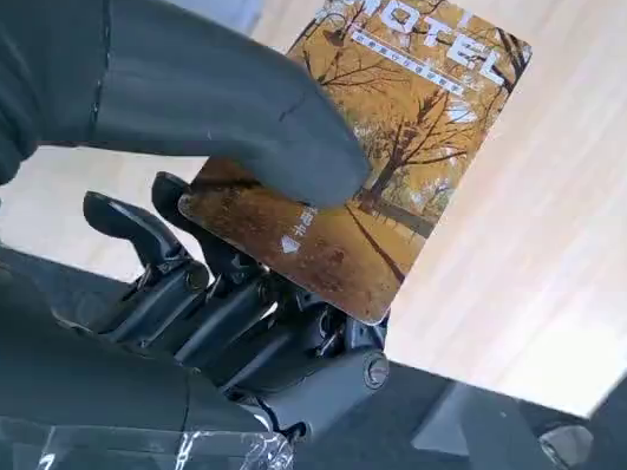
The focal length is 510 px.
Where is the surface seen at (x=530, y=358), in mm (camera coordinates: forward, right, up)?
(394, 174, -99)

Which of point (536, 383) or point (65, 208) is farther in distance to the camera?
point (536, 383)

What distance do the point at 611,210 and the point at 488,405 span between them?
1275mm

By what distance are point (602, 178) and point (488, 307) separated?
11.6cm

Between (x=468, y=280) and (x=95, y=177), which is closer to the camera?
(x=95, y=177)

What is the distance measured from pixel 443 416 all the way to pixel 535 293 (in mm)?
1255

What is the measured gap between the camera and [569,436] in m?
1.772

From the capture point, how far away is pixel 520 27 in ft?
0.894

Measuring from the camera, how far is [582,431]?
178.2 centimetres

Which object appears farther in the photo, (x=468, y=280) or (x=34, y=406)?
(x=468, y=280)

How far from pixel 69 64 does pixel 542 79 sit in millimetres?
276

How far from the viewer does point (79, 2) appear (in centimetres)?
8.1

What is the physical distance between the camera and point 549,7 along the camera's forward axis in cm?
27.2

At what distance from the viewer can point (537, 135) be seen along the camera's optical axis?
305 millimetres

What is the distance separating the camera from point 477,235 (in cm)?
32.6

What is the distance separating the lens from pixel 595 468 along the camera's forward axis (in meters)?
1.977

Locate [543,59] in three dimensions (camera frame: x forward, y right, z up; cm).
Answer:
(28.5, 13.0, 9.9)
